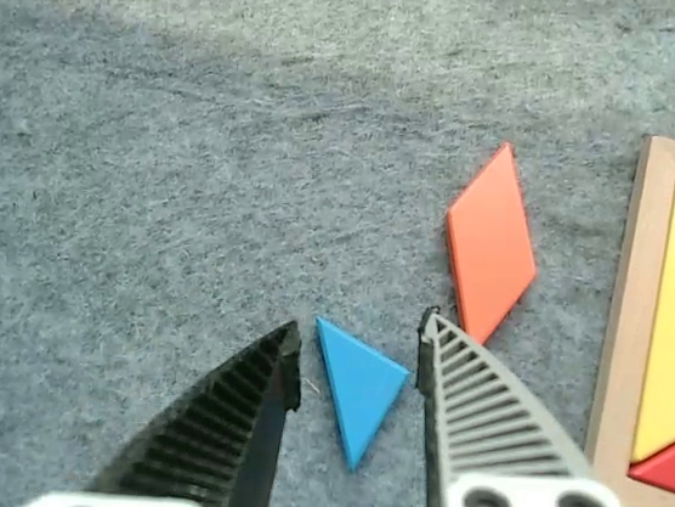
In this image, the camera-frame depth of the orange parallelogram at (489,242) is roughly 0.178 meters.
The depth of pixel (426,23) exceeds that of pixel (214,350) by 0.036 meters.
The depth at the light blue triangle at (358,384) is 0.167 meters.
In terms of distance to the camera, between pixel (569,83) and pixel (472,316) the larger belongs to pixel (569,83).
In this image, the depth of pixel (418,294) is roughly 0.183 meters.
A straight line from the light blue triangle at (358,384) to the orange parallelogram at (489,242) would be 0.062 meters long.
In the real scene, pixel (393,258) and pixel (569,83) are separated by 0.095 meters, point to point.
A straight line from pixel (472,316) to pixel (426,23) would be 0.118 meters long.
